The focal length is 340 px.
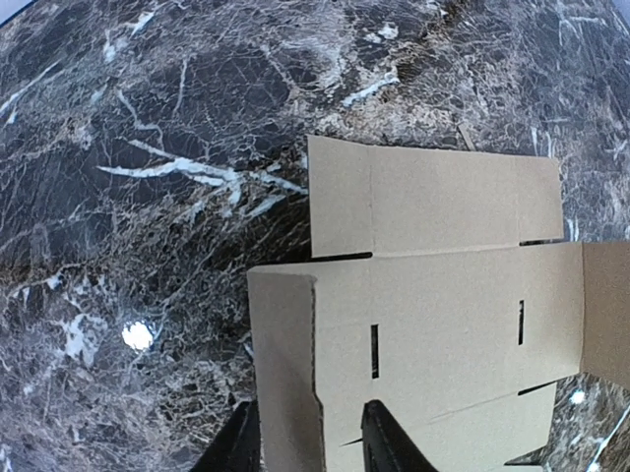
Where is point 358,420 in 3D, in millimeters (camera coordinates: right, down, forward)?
(29, 100, 165)

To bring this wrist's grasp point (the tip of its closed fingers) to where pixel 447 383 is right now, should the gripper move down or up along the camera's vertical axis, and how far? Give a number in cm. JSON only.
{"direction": "down", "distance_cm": 3.1}

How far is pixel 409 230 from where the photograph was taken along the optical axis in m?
0.17

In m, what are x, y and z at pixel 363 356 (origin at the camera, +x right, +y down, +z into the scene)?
(0.030, 0.062, 0.167)

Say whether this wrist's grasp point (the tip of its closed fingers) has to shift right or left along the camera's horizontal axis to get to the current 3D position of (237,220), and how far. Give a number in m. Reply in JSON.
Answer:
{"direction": "left", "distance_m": 0.037}

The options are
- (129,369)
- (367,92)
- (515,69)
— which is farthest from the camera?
(515,69)

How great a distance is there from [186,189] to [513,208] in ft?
0.64

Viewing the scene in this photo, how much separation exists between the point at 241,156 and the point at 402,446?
0.15 metres

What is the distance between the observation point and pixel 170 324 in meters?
0.16

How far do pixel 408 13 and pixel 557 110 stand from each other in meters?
0.14

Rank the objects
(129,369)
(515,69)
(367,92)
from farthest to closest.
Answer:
(515,69), (367,92), (129,369)

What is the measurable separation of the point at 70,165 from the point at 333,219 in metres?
0.15

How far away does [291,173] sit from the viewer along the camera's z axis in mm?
172

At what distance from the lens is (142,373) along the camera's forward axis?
0.15 m

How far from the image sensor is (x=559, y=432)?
19.0cm

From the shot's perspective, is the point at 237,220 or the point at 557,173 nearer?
the point at 237,220

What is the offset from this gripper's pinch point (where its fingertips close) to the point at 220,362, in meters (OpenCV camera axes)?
(-0.046, 0.010, 0.068)

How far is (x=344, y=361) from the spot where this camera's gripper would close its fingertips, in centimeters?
7.6

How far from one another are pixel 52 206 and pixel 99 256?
43mm

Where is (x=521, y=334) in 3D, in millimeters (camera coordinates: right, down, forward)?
(140, 64, 184)

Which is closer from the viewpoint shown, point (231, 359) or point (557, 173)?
point (231, 359)

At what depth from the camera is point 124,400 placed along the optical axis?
151 mm

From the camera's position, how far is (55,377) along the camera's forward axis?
5.71 inches

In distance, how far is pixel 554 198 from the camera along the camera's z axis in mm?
198

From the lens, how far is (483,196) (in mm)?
185

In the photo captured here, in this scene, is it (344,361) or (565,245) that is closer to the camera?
(344,361)
